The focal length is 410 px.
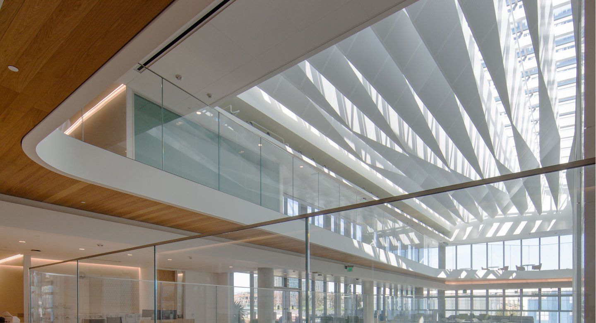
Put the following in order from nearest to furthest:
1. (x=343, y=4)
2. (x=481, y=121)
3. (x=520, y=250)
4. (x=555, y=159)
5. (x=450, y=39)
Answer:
(x=520, y=250) < (x=343, y=4) < (x=450, y=39) < (x=481, y=121) < (x=555, y=159)

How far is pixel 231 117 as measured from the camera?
10438mm

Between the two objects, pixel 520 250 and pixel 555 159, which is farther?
pixel 555 159

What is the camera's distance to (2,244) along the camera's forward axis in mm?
9336

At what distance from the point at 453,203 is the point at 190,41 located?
4000 millimetres

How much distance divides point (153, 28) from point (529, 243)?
8.09ft

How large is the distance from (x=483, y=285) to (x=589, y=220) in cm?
58

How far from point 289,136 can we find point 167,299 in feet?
29.7

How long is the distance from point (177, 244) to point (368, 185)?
1379 cm

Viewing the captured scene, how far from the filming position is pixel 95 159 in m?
6.08

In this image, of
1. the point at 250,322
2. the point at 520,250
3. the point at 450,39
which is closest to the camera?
the point at 520,250

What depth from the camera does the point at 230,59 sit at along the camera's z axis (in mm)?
5707

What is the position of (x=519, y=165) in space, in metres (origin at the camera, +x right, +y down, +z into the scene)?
(6.60, 0.12, 12.34)

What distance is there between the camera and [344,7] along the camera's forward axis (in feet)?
14.3

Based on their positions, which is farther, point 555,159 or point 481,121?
point 555,159

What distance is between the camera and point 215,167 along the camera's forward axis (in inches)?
318

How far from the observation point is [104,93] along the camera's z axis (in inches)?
241

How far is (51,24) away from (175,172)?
16.0ft

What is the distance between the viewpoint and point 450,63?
20.6 ft

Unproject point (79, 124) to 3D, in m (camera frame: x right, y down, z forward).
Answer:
(-3.05, -0.52, 5.79)

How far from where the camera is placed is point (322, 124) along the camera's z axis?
1017 centimetres

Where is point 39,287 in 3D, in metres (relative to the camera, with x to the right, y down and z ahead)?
(-4.54, 2.20, 7.27)

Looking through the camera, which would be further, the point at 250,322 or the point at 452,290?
the point at 250,322
